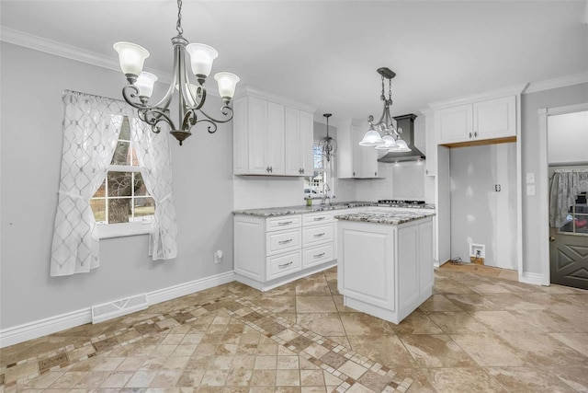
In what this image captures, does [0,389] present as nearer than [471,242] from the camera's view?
Yes

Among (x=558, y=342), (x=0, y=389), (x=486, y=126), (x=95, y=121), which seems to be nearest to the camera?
(x=0, y=389)

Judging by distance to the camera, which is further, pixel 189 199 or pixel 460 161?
pixel 460 161

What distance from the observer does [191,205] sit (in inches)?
130

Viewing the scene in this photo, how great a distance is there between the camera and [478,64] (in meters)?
2.92

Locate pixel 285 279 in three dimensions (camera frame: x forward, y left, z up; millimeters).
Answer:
(3586, 110, -1041)

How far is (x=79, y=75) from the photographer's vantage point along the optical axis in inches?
101

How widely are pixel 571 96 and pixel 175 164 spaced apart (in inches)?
181

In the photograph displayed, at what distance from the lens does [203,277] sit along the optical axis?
341 cm

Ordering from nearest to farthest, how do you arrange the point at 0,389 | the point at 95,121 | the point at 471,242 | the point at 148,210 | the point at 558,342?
the point at 0,389 → the point at 558,342 → the point at 95,121 → the point at 148,210 → the point at 471,242

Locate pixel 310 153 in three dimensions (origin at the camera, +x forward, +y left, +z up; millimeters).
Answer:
(4371, -261, 662)

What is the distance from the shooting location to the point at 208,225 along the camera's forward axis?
11.3 ft

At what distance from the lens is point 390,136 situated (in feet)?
9.96

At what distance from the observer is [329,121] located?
516cm

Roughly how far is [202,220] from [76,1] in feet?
7.25

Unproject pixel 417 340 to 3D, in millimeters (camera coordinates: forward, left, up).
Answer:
(2217, -961, -1115)

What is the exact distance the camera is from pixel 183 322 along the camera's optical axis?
2.56 meters

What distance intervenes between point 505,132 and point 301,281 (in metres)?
3.22

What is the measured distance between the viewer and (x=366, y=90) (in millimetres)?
3672

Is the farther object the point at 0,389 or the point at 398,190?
the point at 398,190

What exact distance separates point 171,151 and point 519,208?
4244 mm

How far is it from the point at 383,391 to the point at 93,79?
134 inches

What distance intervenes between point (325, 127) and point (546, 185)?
321 cm
